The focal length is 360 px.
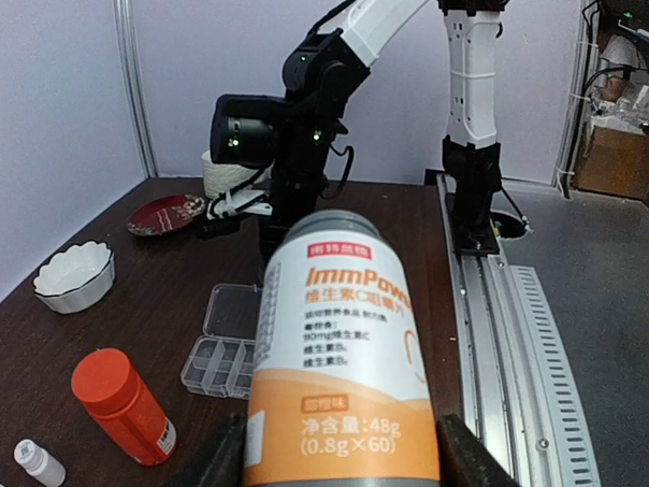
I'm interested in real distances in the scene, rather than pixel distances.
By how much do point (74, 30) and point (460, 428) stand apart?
35.70 inches

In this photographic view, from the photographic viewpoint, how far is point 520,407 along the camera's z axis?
285 millimetres

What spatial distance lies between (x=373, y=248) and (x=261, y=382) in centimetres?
5.3

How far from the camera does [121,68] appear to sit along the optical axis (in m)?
0.732

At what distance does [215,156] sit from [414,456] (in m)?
0.314

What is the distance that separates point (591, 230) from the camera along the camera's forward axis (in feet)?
1.772

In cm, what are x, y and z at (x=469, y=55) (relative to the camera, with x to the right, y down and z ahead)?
(18.2, -24.1, 39.3)

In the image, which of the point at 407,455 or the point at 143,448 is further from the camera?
the point at 143,448

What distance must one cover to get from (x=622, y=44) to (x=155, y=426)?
0.932 metres

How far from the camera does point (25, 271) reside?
0.526 meters

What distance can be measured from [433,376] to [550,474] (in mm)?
152

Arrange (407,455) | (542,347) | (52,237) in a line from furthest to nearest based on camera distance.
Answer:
(52,237) → (542,347) → (407,455)

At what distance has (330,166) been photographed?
0.783m

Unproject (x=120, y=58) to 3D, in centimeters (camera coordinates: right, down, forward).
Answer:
(-50.8, -45.7, 72.2)

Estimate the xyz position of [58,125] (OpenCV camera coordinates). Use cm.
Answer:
(-54.9, -24.3, 58.1)

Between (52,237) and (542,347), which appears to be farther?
(52,237)

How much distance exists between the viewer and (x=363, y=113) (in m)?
0.717

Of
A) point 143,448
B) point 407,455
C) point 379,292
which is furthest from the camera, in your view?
point 143,448

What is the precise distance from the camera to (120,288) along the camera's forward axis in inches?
18.61

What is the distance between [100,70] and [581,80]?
41.24 inches

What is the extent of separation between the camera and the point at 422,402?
0.268ft

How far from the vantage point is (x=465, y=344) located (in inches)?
14.26

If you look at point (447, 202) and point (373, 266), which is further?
point (447, 202)
